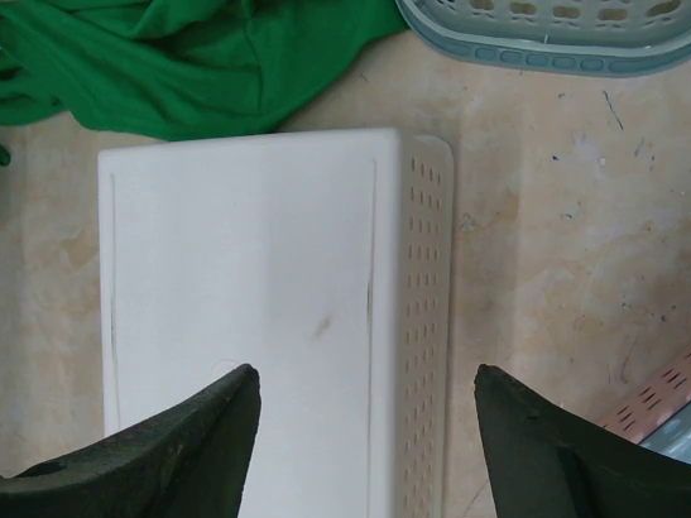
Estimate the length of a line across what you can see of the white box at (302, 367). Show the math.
Actual size ≈ 21.0 cm
Opposite edges: (104, 367), (446, 367)
Size in the image = 446 - 104 = 342 px
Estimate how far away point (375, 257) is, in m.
0.238
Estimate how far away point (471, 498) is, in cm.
31.7
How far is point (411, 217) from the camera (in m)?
0.251
